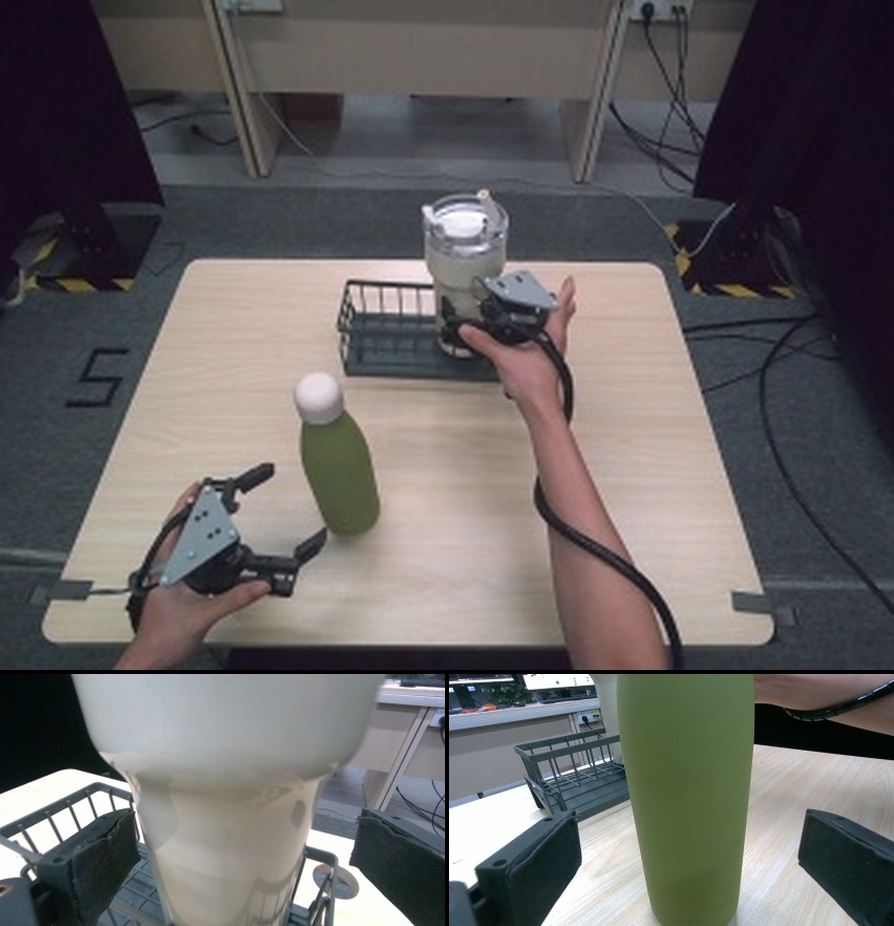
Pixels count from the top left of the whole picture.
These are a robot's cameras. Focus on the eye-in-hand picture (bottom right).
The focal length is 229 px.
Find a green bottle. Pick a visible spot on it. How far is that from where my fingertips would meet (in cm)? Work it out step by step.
Where the fingertips would meet: pixel (690, 815), depth ~ 11.4 cm
Green bottle: pixel (687, 794), depth ~ 10.2 cm
Forward = object depth - fingertip depth = 10.2 - 11.4 = -1.2 cm
Right of the fingertips ~ -0.2 cm
Down from the fingertips ~ -1.0 cm
Straight-line distance = sqrt(forward**2 + right**2 + down**2) = sqrt((-1.2)**2 + (-0.2)**2 + (-1.0)**2) = 1.6 cm
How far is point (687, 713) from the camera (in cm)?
8.7
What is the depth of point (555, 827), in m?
0.076
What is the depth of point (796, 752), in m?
0.523
